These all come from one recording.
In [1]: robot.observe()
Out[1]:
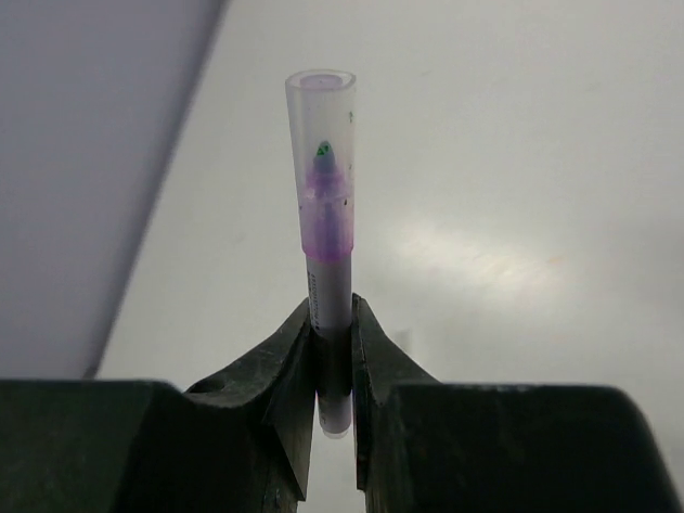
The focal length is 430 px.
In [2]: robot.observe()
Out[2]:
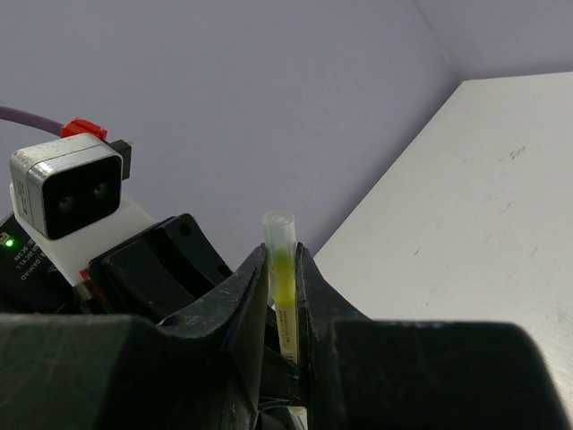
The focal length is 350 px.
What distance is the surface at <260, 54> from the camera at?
Close to 64 centimeters.
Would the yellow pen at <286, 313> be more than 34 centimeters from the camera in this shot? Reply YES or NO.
NO
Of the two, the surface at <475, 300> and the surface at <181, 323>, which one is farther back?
The farther one is the surface at <475, 300>.
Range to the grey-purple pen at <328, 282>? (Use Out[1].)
11 centimeters, roughly.
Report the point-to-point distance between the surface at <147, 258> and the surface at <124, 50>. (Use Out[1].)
About 32 centimeters apart.
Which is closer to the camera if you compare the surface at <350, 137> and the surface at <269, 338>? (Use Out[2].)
It looks like the surface at <269, 338> is nearer.
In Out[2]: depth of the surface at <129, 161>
I'd estimate 20 centimeters.
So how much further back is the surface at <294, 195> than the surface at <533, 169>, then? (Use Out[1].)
Just about 17 centimeters.
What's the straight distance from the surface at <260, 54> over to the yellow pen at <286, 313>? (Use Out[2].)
Somewhere around 59 centimeters.
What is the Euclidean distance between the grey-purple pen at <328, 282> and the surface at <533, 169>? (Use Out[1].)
Around 34 centimeters, point to point.
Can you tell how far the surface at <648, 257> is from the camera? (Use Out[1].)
That's 32 centimeters.
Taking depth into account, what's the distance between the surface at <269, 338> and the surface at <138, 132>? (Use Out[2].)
That's roughly 53 centimeters.
